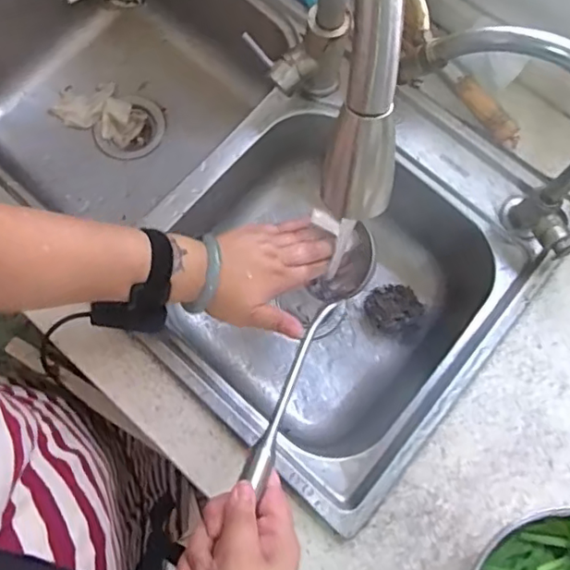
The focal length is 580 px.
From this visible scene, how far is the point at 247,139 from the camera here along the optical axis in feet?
2.177

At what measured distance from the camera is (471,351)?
2.049 ft

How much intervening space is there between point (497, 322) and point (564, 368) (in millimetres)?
81

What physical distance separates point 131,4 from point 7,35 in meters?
0.217

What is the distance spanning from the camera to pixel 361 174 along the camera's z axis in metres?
0.388

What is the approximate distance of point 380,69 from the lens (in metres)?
0.331

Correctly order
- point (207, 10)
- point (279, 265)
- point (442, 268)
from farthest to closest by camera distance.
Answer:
point (207, 10), point (442, 268), point (279, 265)

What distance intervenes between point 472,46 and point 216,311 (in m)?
0.314

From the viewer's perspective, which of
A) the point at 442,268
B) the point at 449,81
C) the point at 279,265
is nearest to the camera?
the point at 279,265

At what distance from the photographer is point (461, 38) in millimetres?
438

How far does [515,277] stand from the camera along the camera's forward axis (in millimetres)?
661

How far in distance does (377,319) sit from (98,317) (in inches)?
15.23

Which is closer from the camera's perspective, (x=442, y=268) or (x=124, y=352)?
(x=124, y=352)

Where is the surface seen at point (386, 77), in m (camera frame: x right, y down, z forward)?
(0.060, -0.125, 0.334)

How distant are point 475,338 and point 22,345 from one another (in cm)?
50.6

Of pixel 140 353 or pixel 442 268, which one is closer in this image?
pixel 140 353

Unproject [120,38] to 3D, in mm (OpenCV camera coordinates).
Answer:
(-273, -410, 890)

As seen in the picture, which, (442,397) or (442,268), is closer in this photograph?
(442,397)

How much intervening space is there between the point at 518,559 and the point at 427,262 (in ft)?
1.184

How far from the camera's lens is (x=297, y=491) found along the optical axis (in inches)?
22.51

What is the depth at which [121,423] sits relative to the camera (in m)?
0.659

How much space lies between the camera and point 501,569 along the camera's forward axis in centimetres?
53.8

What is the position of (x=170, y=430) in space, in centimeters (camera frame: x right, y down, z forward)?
(-11.6, 13.9, 58.5)
